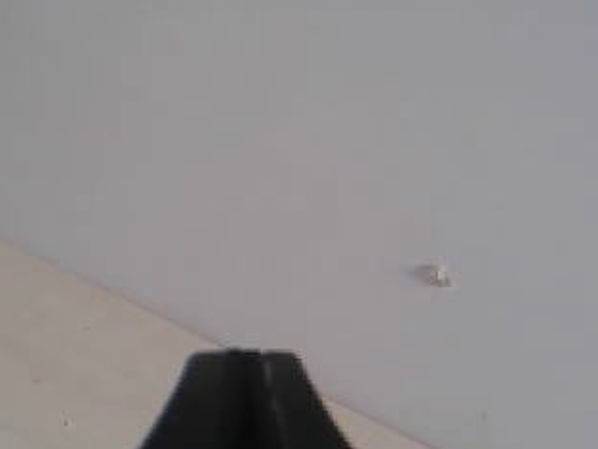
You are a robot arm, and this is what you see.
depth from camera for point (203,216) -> 27.0 inches
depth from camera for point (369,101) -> 25.4 inches
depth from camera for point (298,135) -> 25.9 inches
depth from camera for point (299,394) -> 4.1 inches
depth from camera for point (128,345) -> 25.7 inches
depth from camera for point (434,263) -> 26.7 inches
